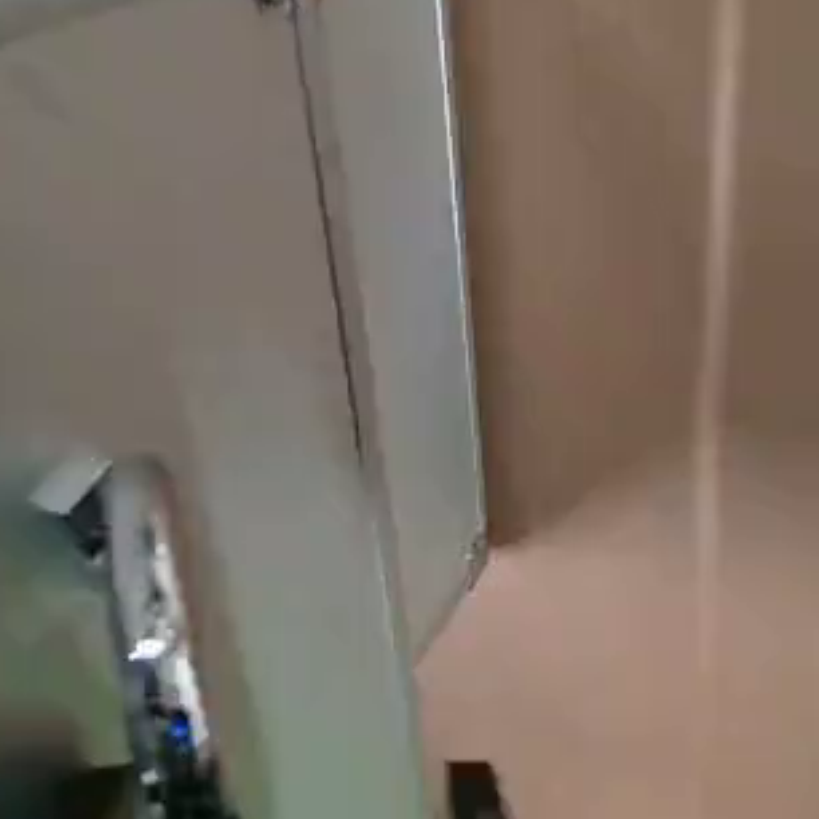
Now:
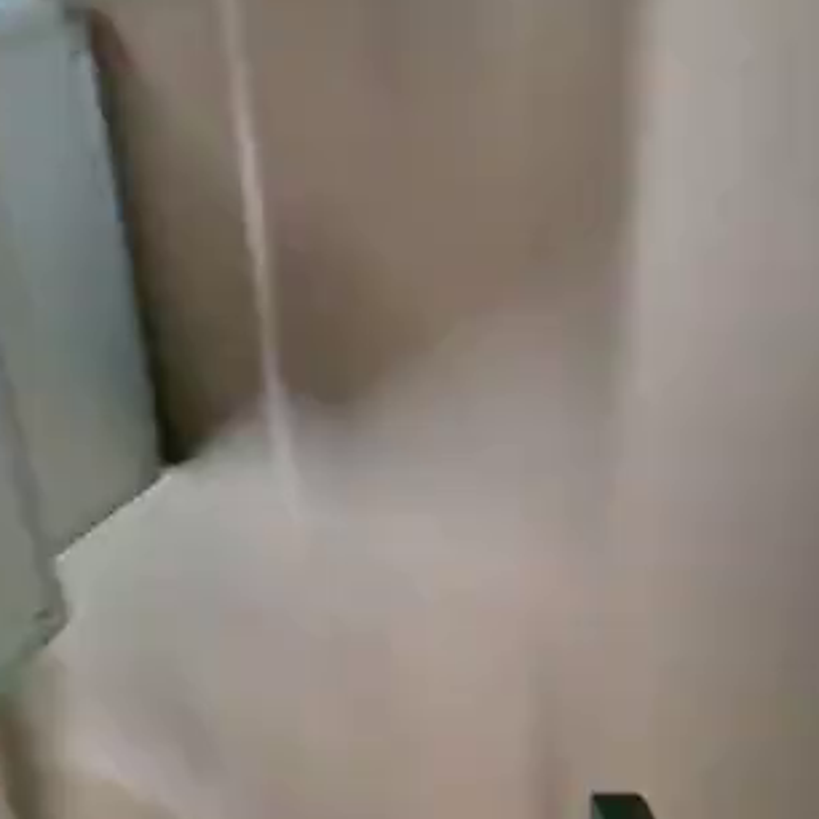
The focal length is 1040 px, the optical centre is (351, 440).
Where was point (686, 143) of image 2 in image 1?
out of view
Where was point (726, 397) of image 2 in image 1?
out of view
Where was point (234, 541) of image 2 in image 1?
[597, 648]
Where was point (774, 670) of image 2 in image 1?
out of view
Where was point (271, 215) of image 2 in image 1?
[776, 158]
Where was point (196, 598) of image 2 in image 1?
[514, 716]
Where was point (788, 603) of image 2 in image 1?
out of view
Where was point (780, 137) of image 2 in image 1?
out of view
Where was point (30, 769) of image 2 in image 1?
out of view
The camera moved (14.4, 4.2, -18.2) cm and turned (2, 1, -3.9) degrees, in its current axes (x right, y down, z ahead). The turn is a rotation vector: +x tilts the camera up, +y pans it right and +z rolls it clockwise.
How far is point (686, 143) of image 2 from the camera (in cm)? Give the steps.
Match in image 1: out of view, so can't triangulate
Depth ≈ 34.1 cm
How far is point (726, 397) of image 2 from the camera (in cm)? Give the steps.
Match in image 1: out of view, so can't triangulate
Depth ≈ 37.4 cm
